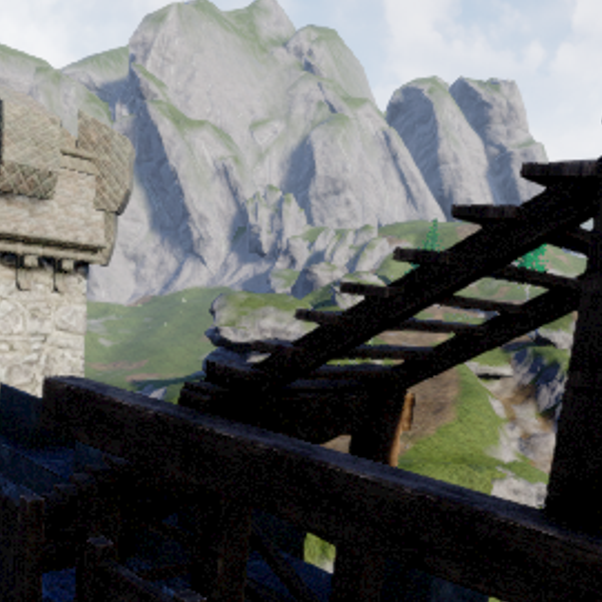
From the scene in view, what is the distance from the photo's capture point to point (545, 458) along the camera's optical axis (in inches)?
1970

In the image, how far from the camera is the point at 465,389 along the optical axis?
54.3m

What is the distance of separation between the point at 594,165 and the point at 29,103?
661 inches

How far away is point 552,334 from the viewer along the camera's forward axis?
67.1 meters

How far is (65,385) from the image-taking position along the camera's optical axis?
5157 mm

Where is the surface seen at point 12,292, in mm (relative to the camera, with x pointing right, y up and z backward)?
(-6780, 39, -18096)

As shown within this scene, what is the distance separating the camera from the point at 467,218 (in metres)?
3.32

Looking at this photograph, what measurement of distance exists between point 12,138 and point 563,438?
1613 cm

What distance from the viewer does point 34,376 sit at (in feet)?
61.1

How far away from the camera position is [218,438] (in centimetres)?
410

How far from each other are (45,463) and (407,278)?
10.4 meters

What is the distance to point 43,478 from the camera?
12134mm

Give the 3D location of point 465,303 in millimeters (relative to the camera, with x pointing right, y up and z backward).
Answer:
(958, -27, -4097)

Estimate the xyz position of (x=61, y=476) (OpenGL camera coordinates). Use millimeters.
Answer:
(-3866, -2907, -11690)

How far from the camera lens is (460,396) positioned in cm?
5291
